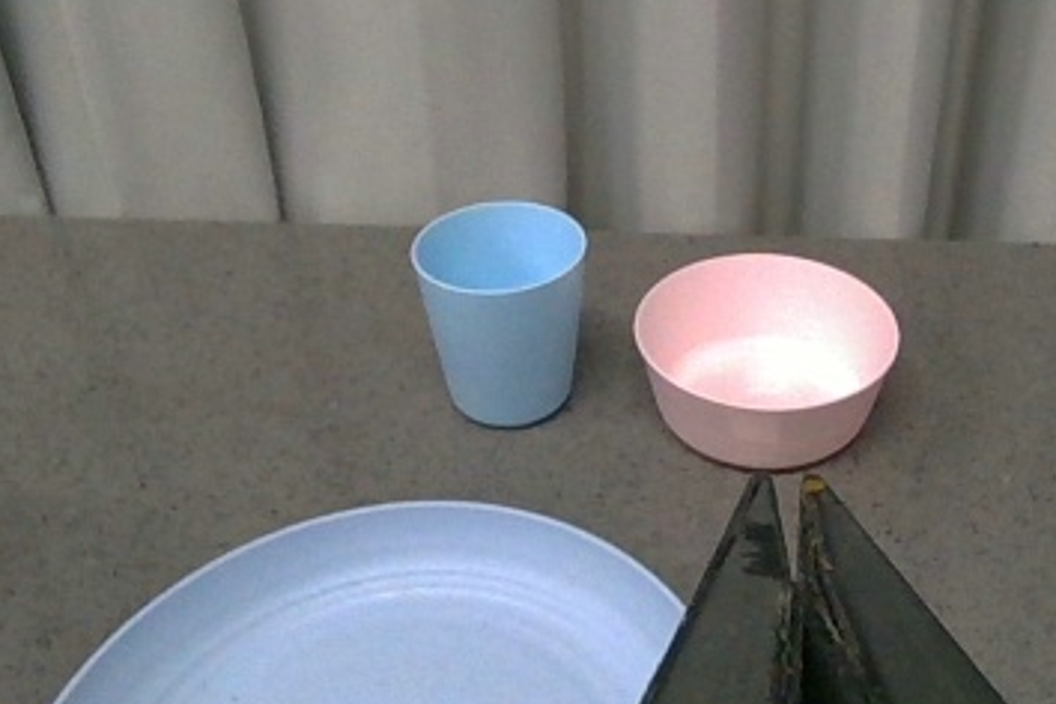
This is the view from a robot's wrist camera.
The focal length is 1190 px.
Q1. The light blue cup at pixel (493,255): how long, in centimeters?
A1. 10.7cm

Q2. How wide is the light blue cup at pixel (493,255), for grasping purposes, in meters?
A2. 0.065m

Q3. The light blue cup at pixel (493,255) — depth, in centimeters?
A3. 57.3cm

